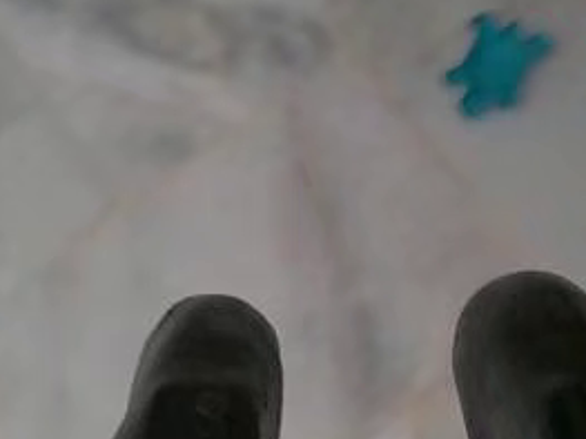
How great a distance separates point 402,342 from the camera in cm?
71.9

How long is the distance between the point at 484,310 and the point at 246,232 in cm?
70.3

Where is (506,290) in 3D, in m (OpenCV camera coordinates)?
(0.023, 0.008, 0.098)

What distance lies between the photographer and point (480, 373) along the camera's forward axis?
93 millimetres

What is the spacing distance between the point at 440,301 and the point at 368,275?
0.064m

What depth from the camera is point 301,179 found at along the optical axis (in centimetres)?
80.0

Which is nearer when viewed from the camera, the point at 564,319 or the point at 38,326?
the point at 564,319

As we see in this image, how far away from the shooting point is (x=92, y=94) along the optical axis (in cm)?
88.6

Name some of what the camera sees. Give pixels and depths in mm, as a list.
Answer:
- blue scrap [500,61]: 792 mm

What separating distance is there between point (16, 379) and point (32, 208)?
0.164 meters

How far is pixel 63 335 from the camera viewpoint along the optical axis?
81.4 cm

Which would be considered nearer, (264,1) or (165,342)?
(165,342)

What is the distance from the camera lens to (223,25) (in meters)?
0.872

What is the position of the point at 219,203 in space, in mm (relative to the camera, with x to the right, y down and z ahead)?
(-67, -14, 815)

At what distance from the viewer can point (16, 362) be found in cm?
81.8

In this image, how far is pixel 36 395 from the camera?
803mm

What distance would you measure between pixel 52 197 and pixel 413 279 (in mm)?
358

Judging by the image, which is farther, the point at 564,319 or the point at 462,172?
the point at 462,172
